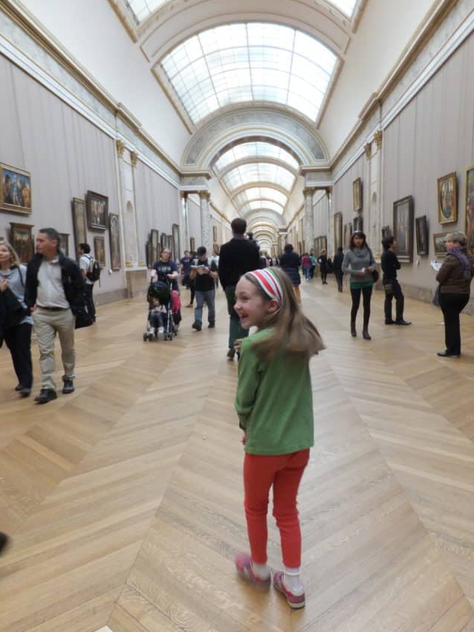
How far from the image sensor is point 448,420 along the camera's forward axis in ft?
12.3

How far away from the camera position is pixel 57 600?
192 centimetres

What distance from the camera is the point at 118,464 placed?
126 inches

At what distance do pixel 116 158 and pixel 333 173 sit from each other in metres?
14.6

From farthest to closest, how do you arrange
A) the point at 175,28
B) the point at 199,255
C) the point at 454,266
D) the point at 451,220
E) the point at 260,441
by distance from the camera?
the point at 175,28 → the point at 451,220 → the point at 199,255 → the point at 454,266 → the point at 260,441

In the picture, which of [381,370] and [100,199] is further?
[100,199]

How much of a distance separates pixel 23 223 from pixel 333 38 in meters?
15.5

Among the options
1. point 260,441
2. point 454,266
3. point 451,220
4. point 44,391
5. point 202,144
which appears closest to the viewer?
point 260,441

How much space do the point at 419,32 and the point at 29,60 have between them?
30.4 ft

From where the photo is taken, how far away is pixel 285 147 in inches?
1146

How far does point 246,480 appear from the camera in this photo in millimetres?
1859

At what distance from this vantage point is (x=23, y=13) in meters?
9.93

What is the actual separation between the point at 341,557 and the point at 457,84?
10.8 meters

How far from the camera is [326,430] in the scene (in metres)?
3.66

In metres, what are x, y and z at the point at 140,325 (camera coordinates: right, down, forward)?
(-2.12, 0.22, 10.07)

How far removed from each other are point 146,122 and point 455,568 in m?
21.4

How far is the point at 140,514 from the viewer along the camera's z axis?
255 cm

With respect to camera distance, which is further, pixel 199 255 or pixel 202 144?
pixel 202 144

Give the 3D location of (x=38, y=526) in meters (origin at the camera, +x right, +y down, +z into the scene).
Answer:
(-1.09, 1.16, 2.49)

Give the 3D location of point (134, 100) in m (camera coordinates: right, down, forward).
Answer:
(-4.02, -8.49, 18.60)

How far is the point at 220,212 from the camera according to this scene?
156 ft

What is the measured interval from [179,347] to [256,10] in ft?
61.4

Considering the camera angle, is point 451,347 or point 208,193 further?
point 208,193
